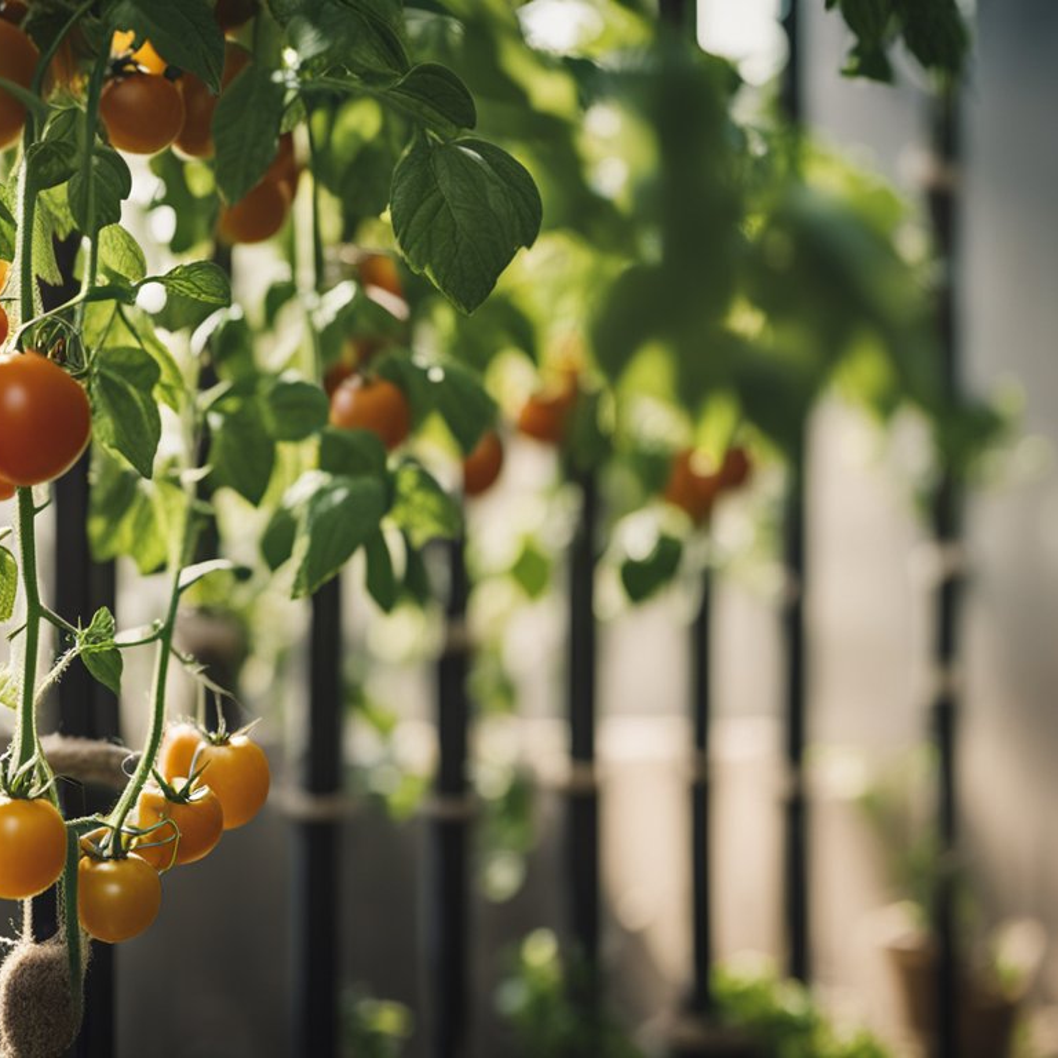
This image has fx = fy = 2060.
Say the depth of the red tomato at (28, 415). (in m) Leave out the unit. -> 0.58
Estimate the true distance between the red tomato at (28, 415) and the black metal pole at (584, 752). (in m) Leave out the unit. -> 0.83
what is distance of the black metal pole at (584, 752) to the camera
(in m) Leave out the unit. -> 1.36
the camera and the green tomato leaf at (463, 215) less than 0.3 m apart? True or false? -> False
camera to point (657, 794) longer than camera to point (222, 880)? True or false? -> True
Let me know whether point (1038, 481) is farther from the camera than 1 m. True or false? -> True
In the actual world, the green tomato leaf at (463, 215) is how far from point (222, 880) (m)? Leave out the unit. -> 0.90
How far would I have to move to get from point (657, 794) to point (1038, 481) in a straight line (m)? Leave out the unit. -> 0.46
